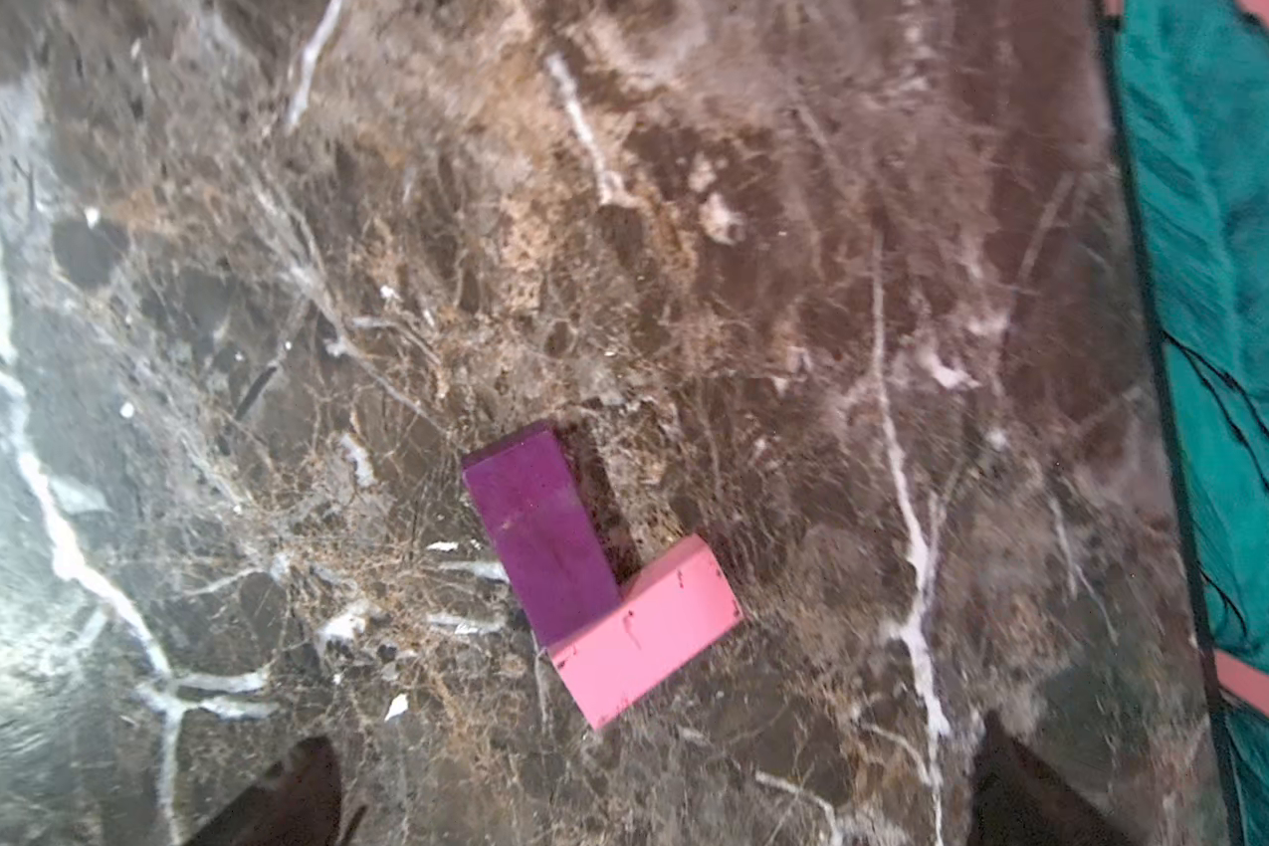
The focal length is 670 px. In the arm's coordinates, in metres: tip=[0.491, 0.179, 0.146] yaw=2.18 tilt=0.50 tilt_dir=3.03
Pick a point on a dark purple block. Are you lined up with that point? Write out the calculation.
Dark purple block: pixel (536, 538)
Spot straight below the gripper: (528, 529)
Error right in the picture ≈ 0.003 m
Error up in the picture ≈ -0.003 m
Picture right, in the arm's axes = (cos(yaw), sin(yaw)) = (cos(2.18), sin(2.18)) = (-0.572, 0.820)
Picture up, in the arm's axes = (-sin(yaw), cos(yaw)) = (-0.820, -0.572)
Move = error right × picture right + error up × picture up = 0.003 × (-0.572, 0.820) + (-0.003) × (-0.820, -0.572) = (0.001, 0.004) m
New position = tip + move = (0.491, 0.179) + (0.001, 0.004) = (0.492, 0.183) m
Length of the move = √(0.001² + 0.004²) = 0.004 m
Lined up (within 0.02 m)? 0.004 < 0.02, so yes
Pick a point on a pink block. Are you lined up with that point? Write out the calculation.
Pink block: pixel (651, 630)
Spot straight below the gripper: (528, 529)
Error right in the picture ≈ 0.040 m
Error up in the picture ≈ -0.035 m
Picture right, in the arm's axes = (cos(yaw), sin(yaw)) = (cos(2.18), sin(2.18)) = (-0.572, 0.820)
Picture up, in the arm's axes = (-sin(yaw), cos(yaw)) = (-0.820, -0.572)
Move = error right × picture right + error up × picture up = 0.040 × (-0.572, 0.820) + (-0.035) × (-0.820, -0.572) = (0.006, 0.053) m
New position = tip + move = (0.491, 0.179) + (0.006, 0.053) = (0.497, 0.232) m
Length of the move = √(0.006² + 0.053²) = 0.053 m
Lined up (within 0.02 m)? 0.053 ≥ 0.02, so no
